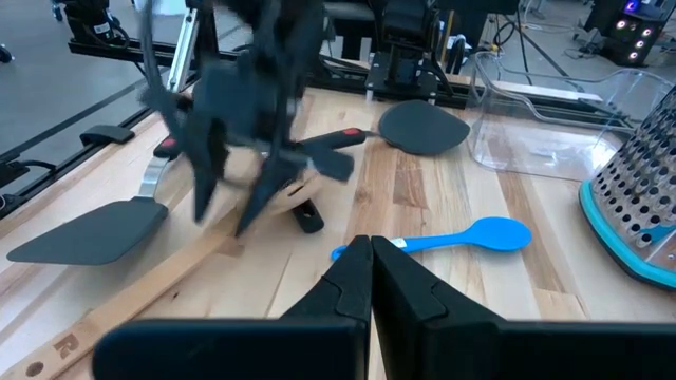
Q1. For this photo, is point column 190, row 120 or point column 451, row 189 closer to the camera? Reply in plain English.
A1. Point column 190, row 120 is nearer.

Q2. depth from camera for point column 348, row 117
Reply in plain English.
A2. 54.0 centimeters.

Q3. What is the depth separation between point column 638, row 208 and point column 624, row 20, the farther of the two? Reply in plain English.
A3. It's 353.2 centimeters deeper.

Q4. For this image, determine the depth of point column 138, row 301. Reply in plain English.
A4. Roughly 25.4 centimeters.

Q5. What's the distance to point column 71, row 128 from the camera position? Reply in plain English.
A5. 204.9 centimeters.

